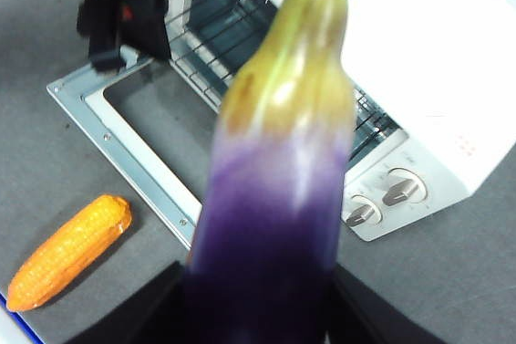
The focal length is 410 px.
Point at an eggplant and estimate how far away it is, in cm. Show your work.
Location: (275, 186)
Edge pixels: (208, 178), (341, 195)
Size in the image = sqrt((341 - 208)**2 + (195 - 178)**2) = 134 px
Physical size ~ 3.4 cm
Distance from the camera = focal length * physical size / size in the image = 410 * 3.4 / 134 = 10.4 cm
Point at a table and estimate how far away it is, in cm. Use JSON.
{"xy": [25, 167], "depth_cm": 44.1}
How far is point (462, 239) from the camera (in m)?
0.532
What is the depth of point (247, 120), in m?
0.100
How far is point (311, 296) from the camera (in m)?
0.096
